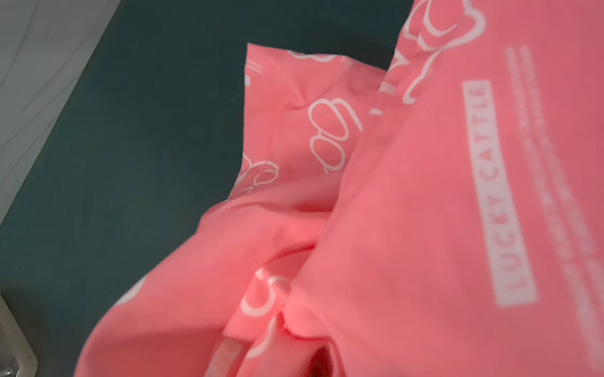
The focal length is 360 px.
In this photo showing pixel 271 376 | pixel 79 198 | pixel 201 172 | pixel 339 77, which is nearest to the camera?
pixel 271 376

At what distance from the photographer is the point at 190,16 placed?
33.2 centimetres

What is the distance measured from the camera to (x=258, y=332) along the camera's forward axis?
94 mm

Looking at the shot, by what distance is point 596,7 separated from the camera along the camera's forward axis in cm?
6.8

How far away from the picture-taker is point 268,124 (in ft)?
0.588

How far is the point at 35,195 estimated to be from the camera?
45.5 centimetres

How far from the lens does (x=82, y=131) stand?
1.370ft

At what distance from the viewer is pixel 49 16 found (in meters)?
0.423

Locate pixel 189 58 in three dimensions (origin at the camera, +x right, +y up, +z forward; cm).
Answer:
(-9.2, 10.3, 32.0)

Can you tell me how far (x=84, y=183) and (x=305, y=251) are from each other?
35.6 cm

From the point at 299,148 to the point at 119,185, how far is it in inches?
9.52

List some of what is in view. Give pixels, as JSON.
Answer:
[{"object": "cloth", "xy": [603, 163]}]

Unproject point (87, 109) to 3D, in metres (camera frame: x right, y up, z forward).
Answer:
(-0.226, 0.079, 0.421)

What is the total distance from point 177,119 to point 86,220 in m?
0.143

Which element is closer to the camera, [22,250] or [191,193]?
[191,193]

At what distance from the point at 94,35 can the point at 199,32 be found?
207 millimetres

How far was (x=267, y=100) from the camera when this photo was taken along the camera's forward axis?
180 mm

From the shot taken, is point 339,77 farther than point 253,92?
No
